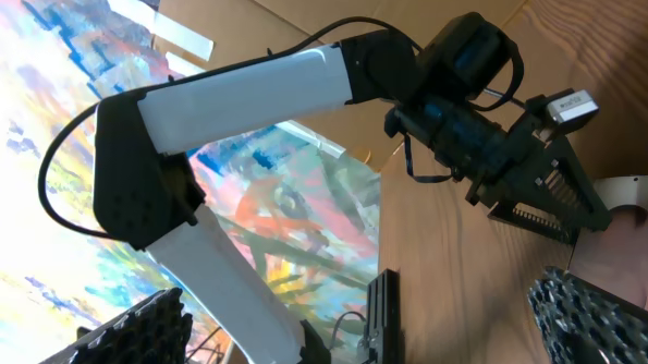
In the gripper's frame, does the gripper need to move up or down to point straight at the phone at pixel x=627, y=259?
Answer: down
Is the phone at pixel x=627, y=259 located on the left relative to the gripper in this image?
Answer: no
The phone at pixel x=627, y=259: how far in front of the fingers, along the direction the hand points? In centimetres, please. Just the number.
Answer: 15.1
